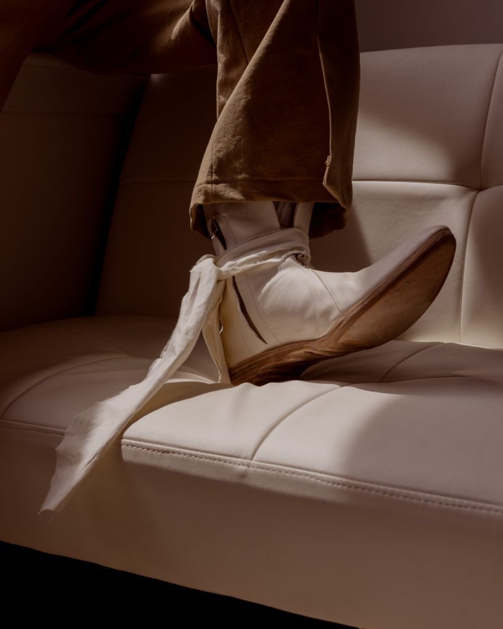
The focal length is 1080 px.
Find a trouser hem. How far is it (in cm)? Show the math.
Pixel: (271, 191)
Endpoints: (192, 195), (349, 208)
Apparent span = √((349 − 192)² + (208 − 195)²) = 158 px
Actual span ≈ 17.4 cm
Depth = focal length × actual span ÷ apparent span = 1080 × 17.4 ÷ 158 = 118.9 cm
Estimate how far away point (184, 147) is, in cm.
164.4
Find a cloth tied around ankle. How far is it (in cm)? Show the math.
Pixel: (170, 359)
Endpoints: (40, 512), (291, 228)
Apparent span = √((291 − 40)² + (512 − 228)²) = 379 px
Actual span ≈ 40.3 cm
Depth = focal length × actual span ÷ apparent span = 1080 × 40.3 ÷ 379 = 114.8 cm
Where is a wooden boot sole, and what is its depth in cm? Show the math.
Pixel: (363, 318)
Endpoints: (233, 382), (455, 248)
Apparent span = √((455 − 233)² + (382 − 248)²) = 259 px
Actual span ≈ 27.1 cm
Depth = focal length × actual span ÷ apparent span = 1080 × 27.1 ÷ 259 = 113.0 cm
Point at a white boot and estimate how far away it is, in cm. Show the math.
Pixel: (313, 297)
Endpoints: (220, 303), (441, 284)
Apparent span = √((441 − 220)² + (303 − 284)²) = 222 px
Actual span ≈ 24.0 cm
Depth = focal length × actual span ÷ apparent span = 1080 × 24.0 ÷ 222 = 116.8 cm
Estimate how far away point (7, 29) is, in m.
1.339
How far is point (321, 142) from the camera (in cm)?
118.4
